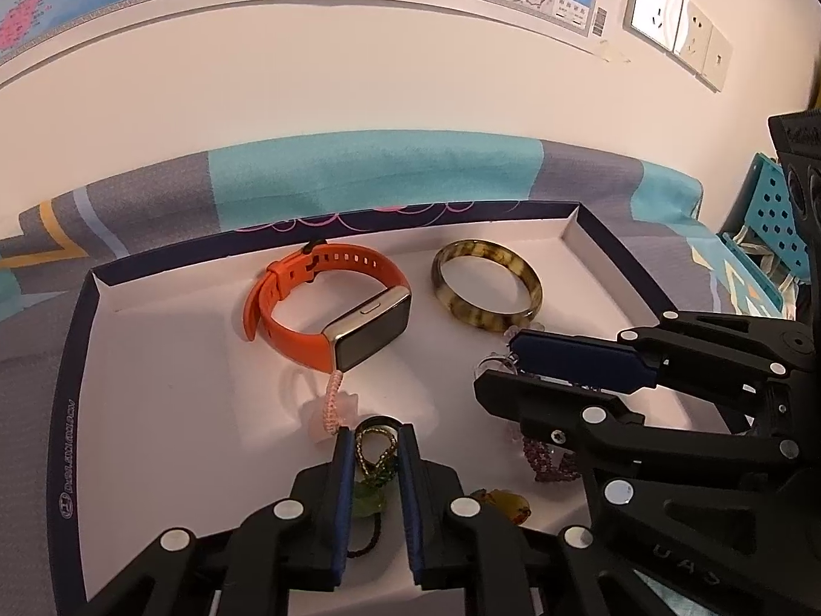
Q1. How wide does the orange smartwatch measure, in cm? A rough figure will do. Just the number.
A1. 7

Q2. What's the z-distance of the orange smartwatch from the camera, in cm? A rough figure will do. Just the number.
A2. 14

